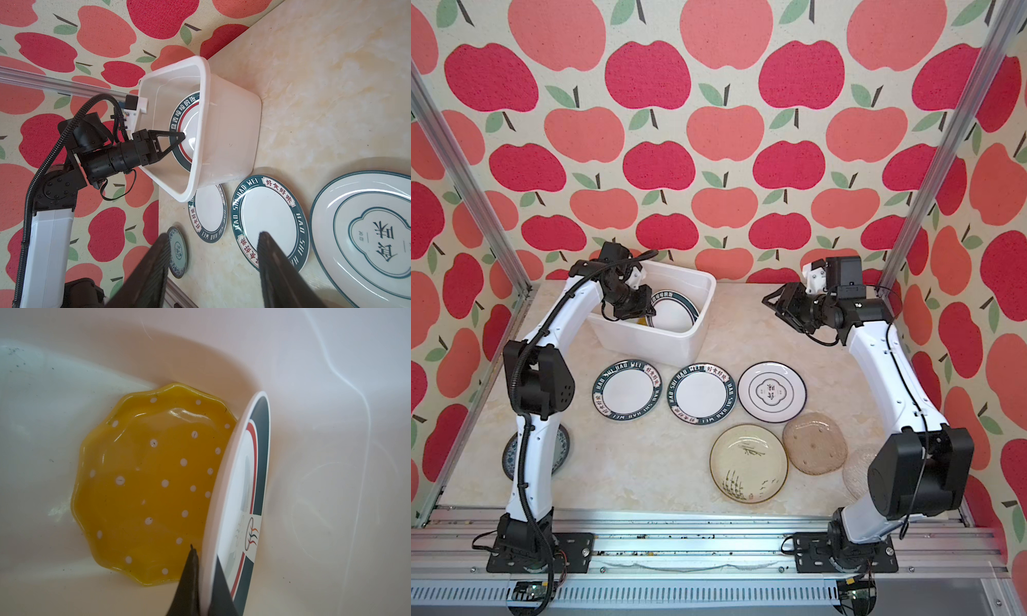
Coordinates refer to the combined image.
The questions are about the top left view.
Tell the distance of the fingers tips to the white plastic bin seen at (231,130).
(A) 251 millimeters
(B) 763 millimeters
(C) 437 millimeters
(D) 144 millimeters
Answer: A
